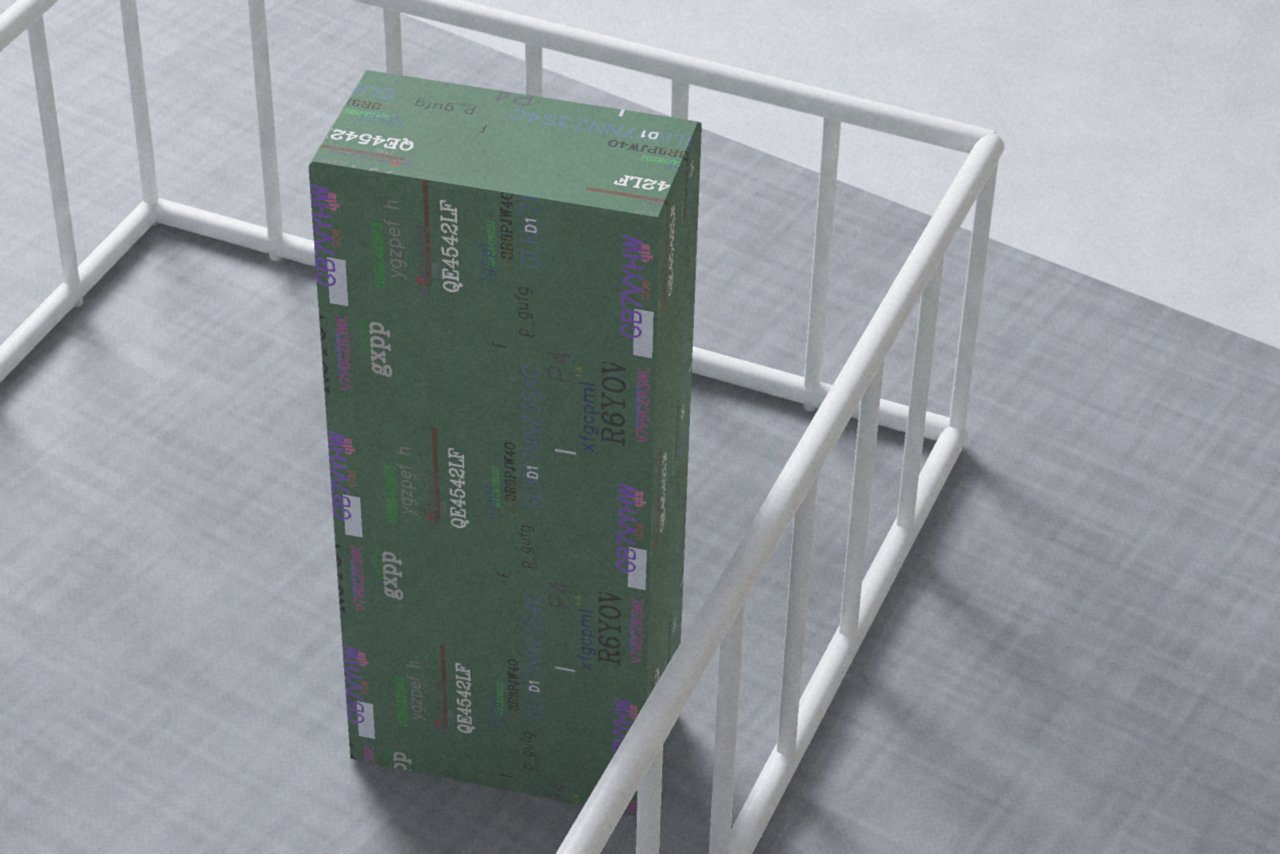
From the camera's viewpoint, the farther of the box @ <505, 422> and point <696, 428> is point <696, 428>.
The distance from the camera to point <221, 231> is 88.5 centimetres.
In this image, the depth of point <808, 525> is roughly 66.0 centimetres.
